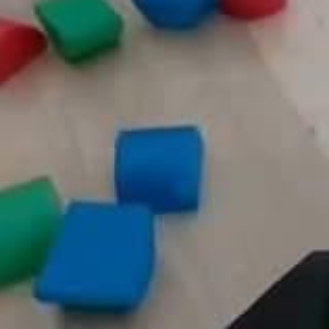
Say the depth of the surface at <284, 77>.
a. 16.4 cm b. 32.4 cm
b.
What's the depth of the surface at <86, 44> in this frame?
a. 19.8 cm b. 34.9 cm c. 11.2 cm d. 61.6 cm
b.
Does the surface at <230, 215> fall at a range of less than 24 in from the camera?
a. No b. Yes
b.
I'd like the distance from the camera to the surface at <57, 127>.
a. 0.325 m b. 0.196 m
a.
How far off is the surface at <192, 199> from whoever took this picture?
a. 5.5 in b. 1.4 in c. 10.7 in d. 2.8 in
c.
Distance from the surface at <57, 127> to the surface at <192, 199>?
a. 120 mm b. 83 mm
b.
